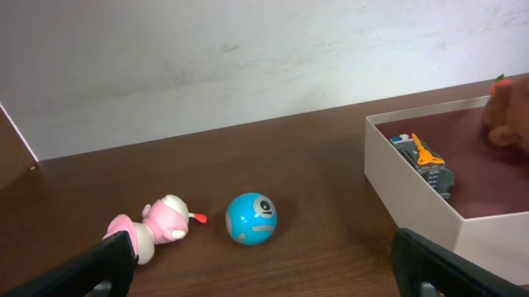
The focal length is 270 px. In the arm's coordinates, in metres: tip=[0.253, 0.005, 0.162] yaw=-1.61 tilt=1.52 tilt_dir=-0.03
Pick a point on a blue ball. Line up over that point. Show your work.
Blue ball: pixel (250, 214)
Where the gripper would land: below the image
Error right in the image ≈ -0.035 m
Error up in the image ≈ 0.152 m
Image right, in the arm's axes = (cos(yaw), sin(yaw)) = (cos(-1.61), sin(-1.61)) = (-0.039, -0.999)
Image up, in the arm's axes = (-sin(yaw), cos(yaw)) = (0.999, -0.039)
Move = error right * image right + error up * image up = -0.035 * (-0.039, -0.999) + 0.152 * (0.999, -0.039) = (0.153, 0.029) m
Goal = tip + move = (0.253, 0.005) + (0.153, 0.029) = (0.406, 0.034) m
Length of the move = sqrt(0.153^2 + 0.029^2) = 0.156 m
Lined up before the move (within 0.02 m)? 0.156 >= 0.02, so no
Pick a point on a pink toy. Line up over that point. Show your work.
Pink toy: pixel (162, 228)
Where the gripper would land: below the image
Error right in the image ≈ -0.148 m
Error up in the image ≈ 0.167 m
Image right, in the arm's axes = (cos(yaw), sin(yaw)) = (cos(-1.61), sin(-1.61)) = (-0.039, -0.999)
Image up, in the arm's axes = (-sin(yaw), cos(yaw)) = (0.999, -0.039)
Move = error right * image right + error up * image up = -0.148 * (-0.039, -0.999) + 0.167 * (0.999, -0.039) = (0.173, 0.141) m
Goal = tip + move = (0.253, 0.005) + (0.173, 0.141) = (0.426, 0.146) m
Length of the move = sqrt(0.173^2 + 0.141^2) = 0.223 m
Lined up before the move (within 0.02 m)? 0.223 >= 0.02, so no
